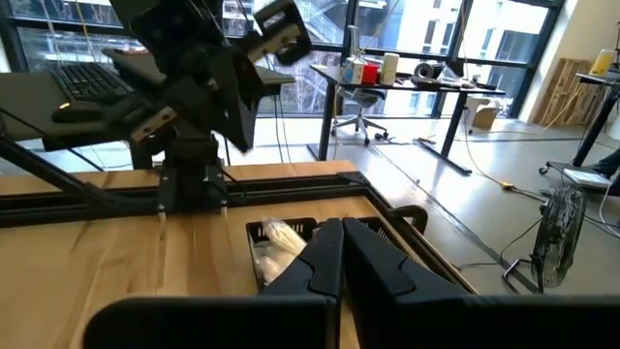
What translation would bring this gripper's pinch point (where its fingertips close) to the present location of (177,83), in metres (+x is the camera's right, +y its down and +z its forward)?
(-0.118, -0.088, 0.132)

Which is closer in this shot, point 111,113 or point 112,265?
point 111,113

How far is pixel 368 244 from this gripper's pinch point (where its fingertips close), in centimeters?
2.8

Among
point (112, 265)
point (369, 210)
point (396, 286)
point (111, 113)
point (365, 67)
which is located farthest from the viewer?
point (365, 67)

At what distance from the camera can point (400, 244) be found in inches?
21.55

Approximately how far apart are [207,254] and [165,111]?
0.30 metres

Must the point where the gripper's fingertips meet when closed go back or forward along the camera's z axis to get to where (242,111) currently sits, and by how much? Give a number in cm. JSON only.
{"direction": "forward", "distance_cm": 13.5}

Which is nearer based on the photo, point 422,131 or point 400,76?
point 400,76

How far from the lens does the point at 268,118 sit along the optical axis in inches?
140.99

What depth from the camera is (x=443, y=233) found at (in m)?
2.11

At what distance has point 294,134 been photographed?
3.35 meters

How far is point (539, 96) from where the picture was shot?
4.54 metres

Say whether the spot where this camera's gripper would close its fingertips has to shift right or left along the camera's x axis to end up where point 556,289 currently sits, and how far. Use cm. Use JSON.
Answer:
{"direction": "right", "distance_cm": 131.4}

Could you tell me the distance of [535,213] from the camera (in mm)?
2476

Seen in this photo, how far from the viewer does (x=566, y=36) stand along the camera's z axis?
4212 millimetres

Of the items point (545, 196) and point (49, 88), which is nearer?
point (49, 88)

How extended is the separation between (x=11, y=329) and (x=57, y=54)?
10.851 feet

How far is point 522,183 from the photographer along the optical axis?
294.3 cm

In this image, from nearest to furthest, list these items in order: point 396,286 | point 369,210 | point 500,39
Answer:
1. point 396,286
2. point 369,210
3. point 500,39

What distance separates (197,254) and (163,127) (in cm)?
28.3

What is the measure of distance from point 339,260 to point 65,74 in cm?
126.1

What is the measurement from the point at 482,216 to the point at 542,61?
3.48m

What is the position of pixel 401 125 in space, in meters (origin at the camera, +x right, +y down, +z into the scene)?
(1.078, -0.626, 4.015)

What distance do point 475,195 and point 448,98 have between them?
217.9cm

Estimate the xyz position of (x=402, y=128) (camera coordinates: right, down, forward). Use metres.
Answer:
(1.075, -0.580, 3.958)

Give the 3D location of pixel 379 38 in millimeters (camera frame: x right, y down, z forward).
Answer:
(721, -1579, 3636)

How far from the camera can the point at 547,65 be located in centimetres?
438.0
